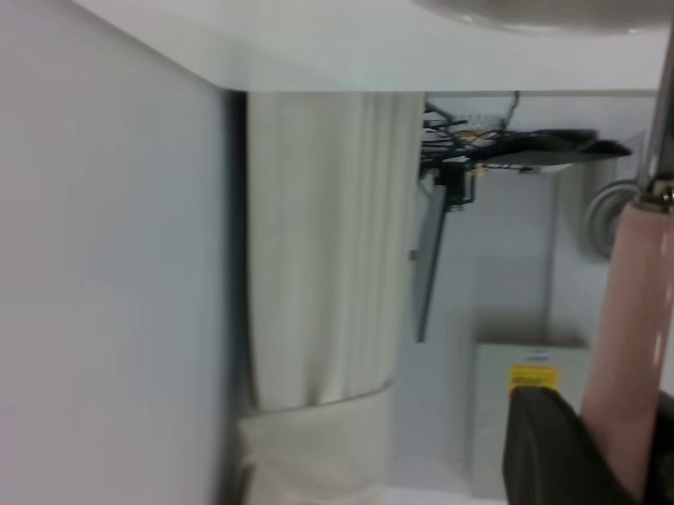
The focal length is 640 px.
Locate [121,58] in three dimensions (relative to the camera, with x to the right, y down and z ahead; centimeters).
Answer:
(-14.4, -13.8, 44.4)

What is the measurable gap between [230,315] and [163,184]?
21.5 cm

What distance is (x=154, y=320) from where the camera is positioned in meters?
0.53

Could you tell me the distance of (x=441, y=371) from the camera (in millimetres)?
2395

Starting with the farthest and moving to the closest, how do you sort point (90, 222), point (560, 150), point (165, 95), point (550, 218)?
point (550, 218) > point (560, 150) > point (165, 95) > point (90, 222)

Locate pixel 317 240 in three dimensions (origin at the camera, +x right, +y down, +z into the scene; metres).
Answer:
(-0.014, -0.018, 0.639)

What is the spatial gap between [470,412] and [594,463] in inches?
94.78

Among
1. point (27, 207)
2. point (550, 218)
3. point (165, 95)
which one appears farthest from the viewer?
point (550, 218)

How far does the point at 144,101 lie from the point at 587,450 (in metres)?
0.45

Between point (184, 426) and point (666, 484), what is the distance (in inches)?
21.80

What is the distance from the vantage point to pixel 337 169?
2.044 ft

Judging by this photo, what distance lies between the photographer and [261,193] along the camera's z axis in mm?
634

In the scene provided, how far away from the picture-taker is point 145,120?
0.49 meters

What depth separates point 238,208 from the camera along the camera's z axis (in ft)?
2.29

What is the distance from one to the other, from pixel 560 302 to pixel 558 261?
0.15 meters

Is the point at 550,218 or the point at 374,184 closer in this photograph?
the point at 374,184

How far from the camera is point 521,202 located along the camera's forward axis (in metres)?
2.30

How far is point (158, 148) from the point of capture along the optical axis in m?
0.51

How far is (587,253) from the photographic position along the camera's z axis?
227.7cm

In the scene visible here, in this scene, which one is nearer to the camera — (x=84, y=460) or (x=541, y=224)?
(x=84, y=460)

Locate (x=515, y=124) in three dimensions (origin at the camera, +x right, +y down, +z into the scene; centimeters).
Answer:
(34.2, -24.9, 119.7)

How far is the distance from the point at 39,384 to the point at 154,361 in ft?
0.49

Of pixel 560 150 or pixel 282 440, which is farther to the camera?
pixel 560 150
